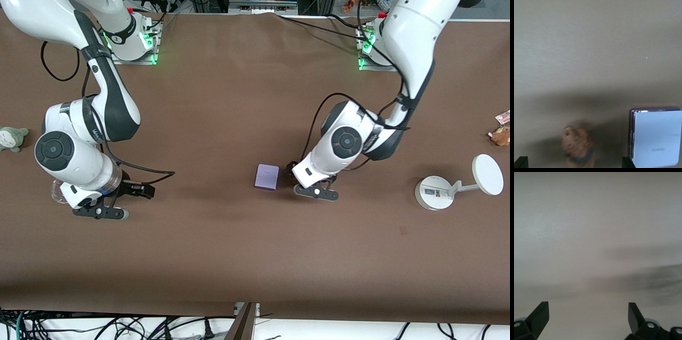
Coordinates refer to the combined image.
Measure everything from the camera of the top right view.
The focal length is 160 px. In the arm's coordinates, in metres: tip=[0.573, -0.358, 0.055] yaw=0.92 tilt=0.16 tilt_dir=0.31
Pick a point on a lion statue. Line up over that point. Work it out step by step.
Lion statue: at (579, 162)
Going straight down, the gripper lands at: (574, 153)
Error right in the picture ≈ 0.005 m
Error up in the picture ≈ -0.012 m
Picture right, in the arm's axes = (cos(yaw), sin(yaw)) = (cos(0.92), sin(0.92)) = (0.606, 0.796)
Picture up, in the arm's axes = (-sin(yaw), cos(yaw)) = (-0.796, 0.606)
Move = error right × picture right + error up × picture up = 0.005 × (0.606, 0.796) + (-0.012) × (-0.796, 0.606) = (0.013, -0.003) m
Goal = tip + move = (0.573, -0.358) + (0.013, -0.003) = (0.586, -0.361) m
Distance to move = √(0.013² + (-0.003)²) = 0.013 m
Lined up before moving (within 0.02 m)? 0.013 < 0.02, so yes
